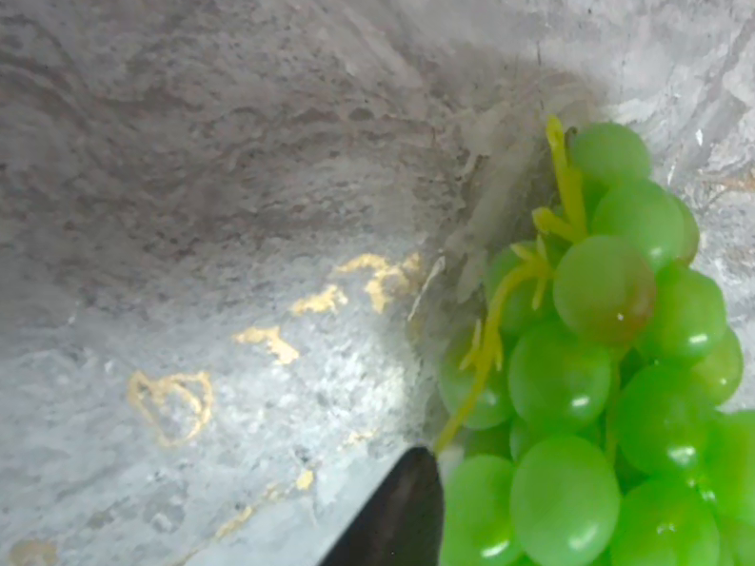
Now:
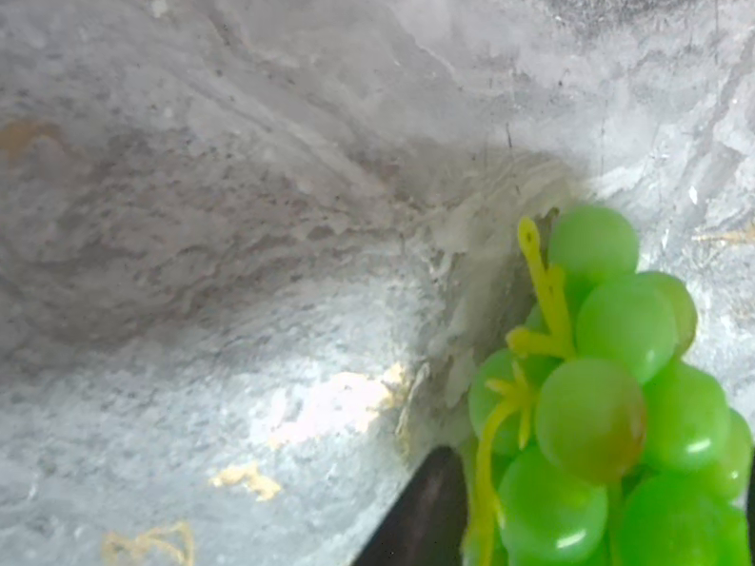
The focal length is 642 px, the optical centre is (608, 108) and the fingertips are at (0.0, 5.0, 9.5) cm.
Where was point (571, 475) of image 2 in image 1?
[583, 337]
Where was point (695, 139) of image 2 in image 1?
[706, 84]
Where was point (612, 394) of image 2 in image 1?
[626, 268]
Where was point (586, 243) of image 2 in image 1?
[602, 154]
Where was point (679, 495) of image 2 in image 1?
[675, 380]
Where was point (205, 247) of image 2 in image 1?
[255, 110]
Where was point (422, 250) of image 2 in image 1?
[450, 147]
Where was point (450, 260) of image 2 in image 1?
[474, 161]
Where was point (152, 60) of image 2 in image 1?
out of view
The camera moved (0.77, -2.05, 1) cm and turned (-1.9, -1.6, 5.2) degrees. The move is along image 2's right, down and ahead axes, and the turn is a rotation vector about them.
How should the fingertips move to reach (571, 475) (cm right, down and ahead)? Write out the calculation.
Same point in image 1: (583, 337)
Lens distortion: small
Corrected for the turn = (583, 337) rotated by (1.9, 1.6, -5.2) degrees = (621, 314)
Disparity in y = 314 - 475 = -161 px
Pixels from centre = 314 - 108 = 206 px
Depth = (focal length × move down - pixels from centre × move ahead) / disparity = (642 × (-2.05) - 206 × 1) / (-161) = (-1316.1 - 206) / (-161) = -1522.1 / (-161) = 9.5 cm
Right of the camera ≈ -0.5 cm
Down from the camera ≈ 5.1 cm
From the fingertips = (right, down, depth) - fingertips = (-0.5, 5.1, 9.5) - (0.0, 5.0, 9.5) = (-0.5, 0.1, 0.0) cm
Between the fingers? yes
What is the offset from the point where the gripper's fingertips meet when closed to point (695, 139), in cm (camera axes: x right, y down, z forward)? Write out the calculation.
Same point in image 1: (706, 84)
Lens distortion: small
Corrected for the turn = (706, 84) rotated by (1.9, 1.6, -5.2) degrees = (721, 53)
Disparity in y = 53 - 139 = -86 px
Pixels from centre = 53 - 108 = -55 px
Depth = (focal length × move down - pixels from centre × move ahead) / disparity = (642 × (-2.05) - (-55) × 1) / (-86) = (-1316.1 - (-55)) / (-86) = -1261.1 / (-86) = 14.7 cm
Right of the camera = (x - centre x) × depth / focal length = (695 - 608) × 14.7 / 642 = 2.0 cm
Down from the camera = (y - centre y) × depth / focal length = (139 - 108) × 14.7 / 642 = 0.7 cm
From the fingertips = (right, down, depth) - fingertips = (2.0, 0.7, 14.7) - (0.0, 5.0, 9.5) = (2.0, -4.3, 5.2) cm
Between the fingers? no
